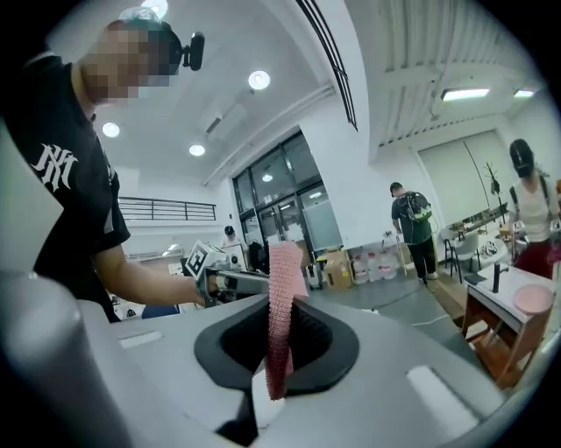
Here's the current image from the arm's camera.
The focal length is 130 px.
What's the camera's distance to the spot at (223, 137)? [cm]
395.1 cm
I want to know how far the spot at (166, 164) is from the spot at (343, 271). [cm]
688.2 cm
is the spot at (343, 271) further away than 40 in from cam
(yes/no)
yes
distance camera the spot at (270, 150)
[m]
4.513 m
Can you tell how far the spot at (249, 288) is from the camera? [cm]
21.0 cm
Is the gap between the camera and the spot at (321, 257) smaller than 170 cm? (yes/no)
no
